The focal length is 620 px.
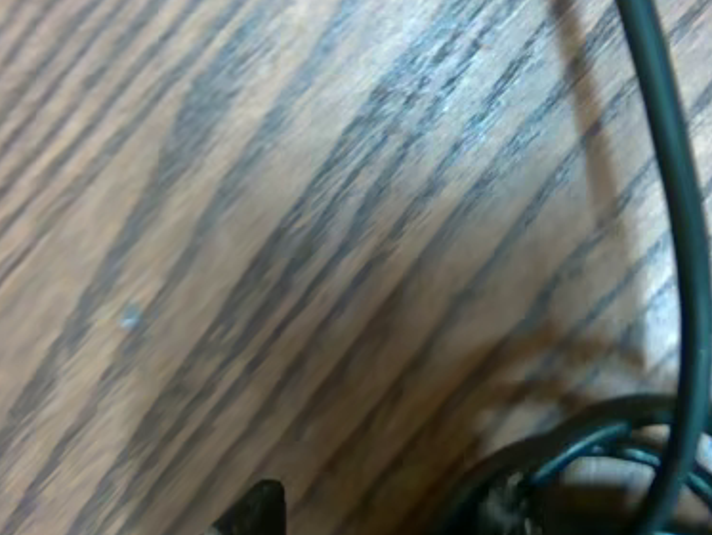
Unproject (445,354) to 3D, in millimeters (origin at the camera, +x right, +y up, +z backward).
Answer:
(15, -14, -102)

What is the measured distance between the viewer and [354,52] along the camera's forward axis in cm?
10.1

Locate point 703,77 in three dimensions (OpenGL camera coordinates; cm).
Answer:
(5.3, 2.9, -9.2)

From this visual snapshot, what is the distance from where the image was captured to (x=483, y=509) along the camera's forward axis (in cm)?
9.8

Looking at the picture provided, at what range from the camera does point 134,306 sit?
111 mm

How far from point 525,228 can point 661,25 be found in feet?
0.121

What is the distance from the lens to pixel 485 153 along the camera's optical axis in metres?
0.099

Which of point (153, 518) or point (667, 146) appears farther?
point (153, 518)

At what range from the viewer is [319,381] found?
106 mm

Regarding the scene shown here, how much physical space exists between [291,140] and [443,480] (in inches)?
2.46

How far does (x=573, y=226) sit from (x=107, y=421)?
0.088 metres

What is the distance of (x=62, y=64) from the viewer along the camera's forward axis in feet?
0.361

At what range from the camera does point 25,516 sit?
11.7 centimetres

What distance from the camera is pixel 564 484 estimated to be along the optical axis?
100mm

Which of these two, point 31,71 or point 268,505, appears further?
point 31,71

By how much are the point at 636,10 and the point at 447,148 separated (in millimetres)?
35

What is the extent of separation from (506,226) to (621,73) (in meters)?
0.029

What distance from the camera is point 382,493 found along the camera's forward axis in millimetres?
105

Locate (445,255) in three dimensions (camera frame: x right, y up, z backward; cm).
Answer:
(1.5, 0.2, -10.1)

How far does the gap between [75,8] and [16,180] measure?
0.031 metres
